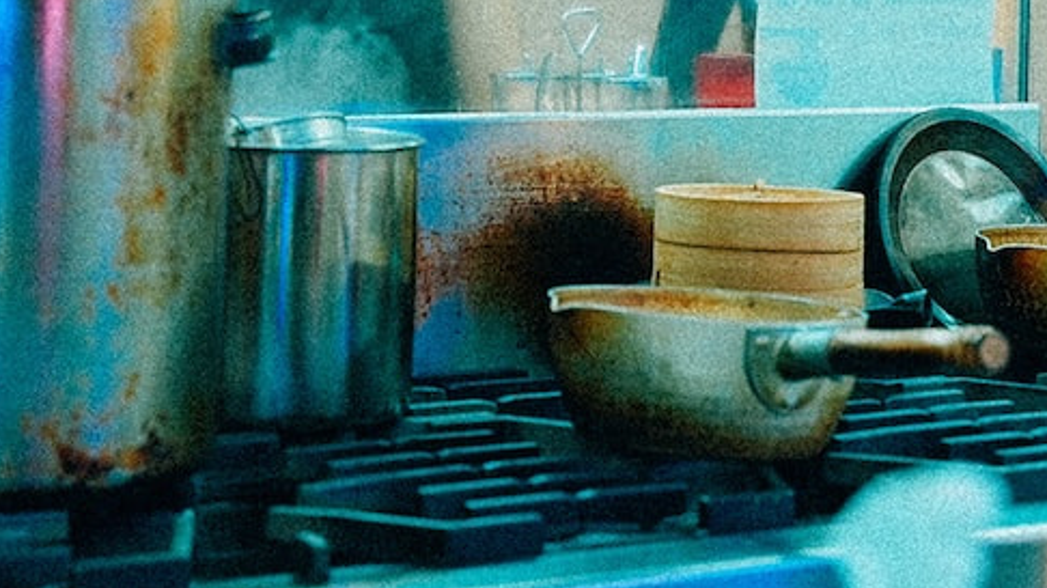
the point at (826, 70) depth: 297cm
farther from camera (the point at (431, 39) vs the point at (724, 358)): The point at (431, 39)
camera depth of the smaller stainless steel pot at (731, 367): 225cm
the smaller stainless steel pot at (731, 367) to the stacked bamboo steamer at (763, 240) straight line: 26cm
